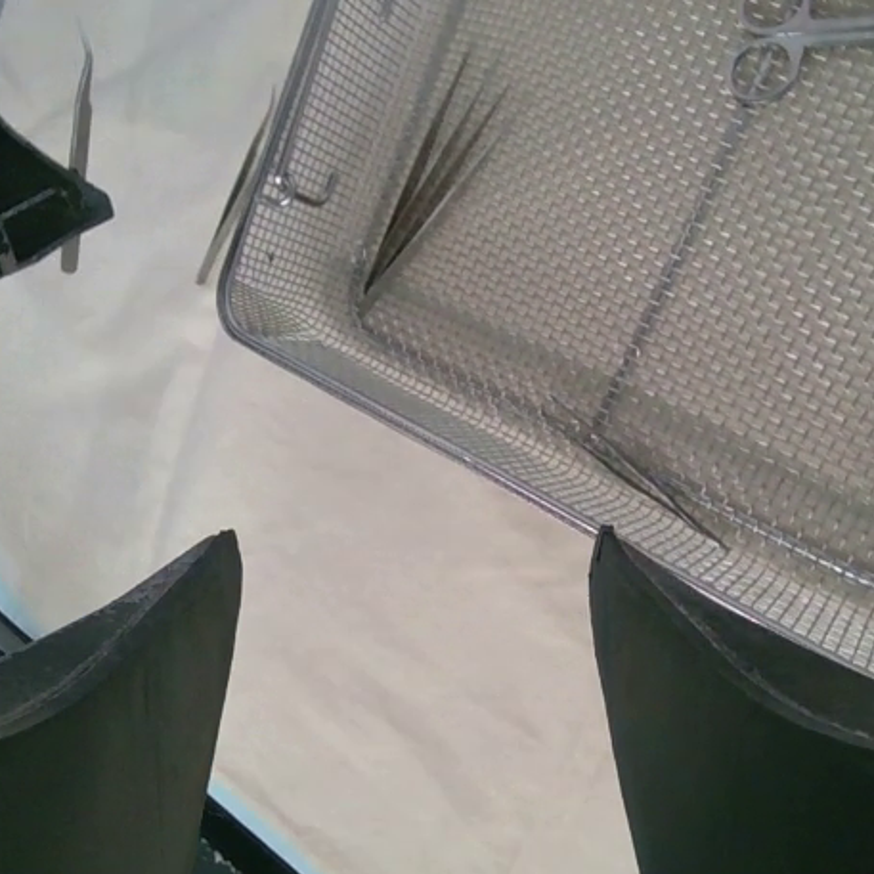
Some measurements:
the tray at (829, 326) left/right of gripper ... right
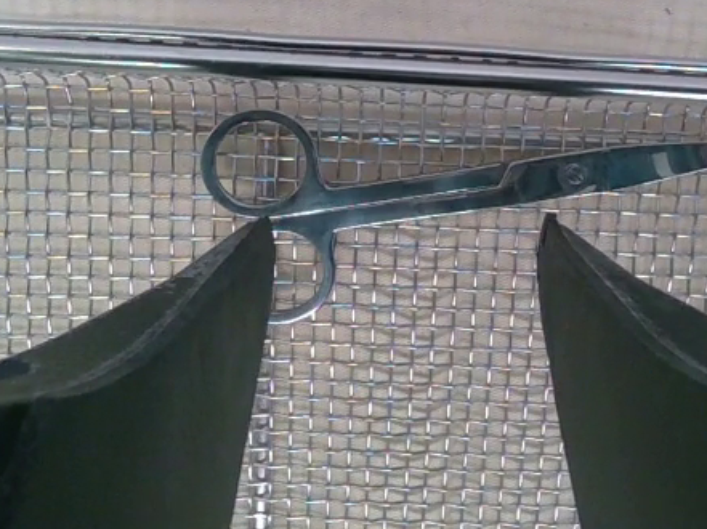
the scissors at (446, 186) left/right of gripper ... right
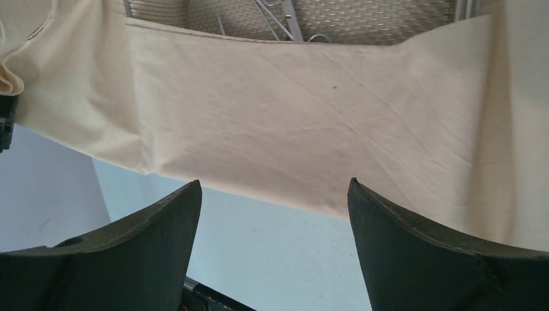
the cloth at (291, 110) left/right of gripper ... right
